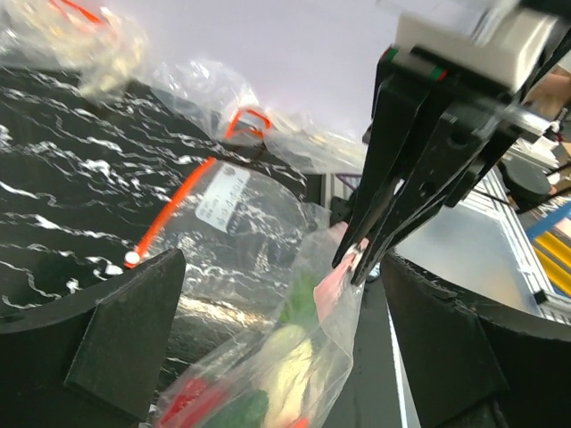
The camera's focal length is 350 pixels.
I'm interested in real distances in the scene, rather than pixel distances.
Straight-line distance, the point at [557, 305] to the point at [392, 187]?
77.1cm.

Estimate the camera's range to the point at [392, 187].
21.0cm.

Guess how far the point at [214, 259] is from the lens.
51.1cm.

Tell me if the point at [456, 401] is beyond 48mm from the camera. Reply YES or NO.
YES.

